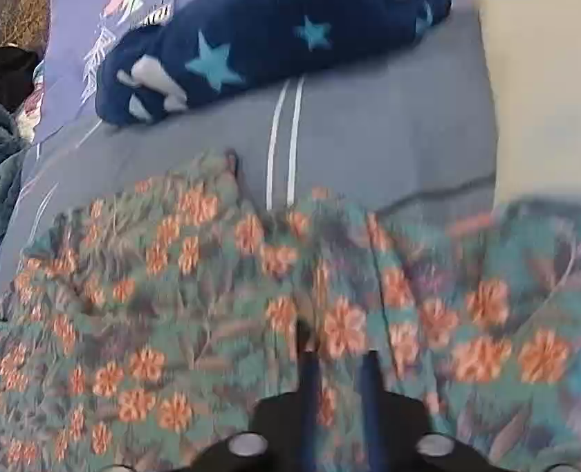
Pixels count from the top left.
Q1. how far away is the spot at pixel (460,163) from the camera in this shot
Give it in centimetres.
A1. 18.5cm

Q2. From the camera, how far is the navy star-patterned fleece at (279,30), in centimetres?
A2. 28.1cm

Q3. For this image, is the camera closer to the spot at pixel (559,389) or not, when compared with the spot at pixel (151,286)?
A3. yes

